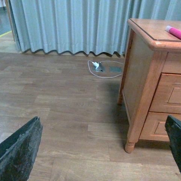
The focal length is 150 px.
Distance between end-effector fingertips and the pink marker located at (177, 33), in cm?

about 44 cm

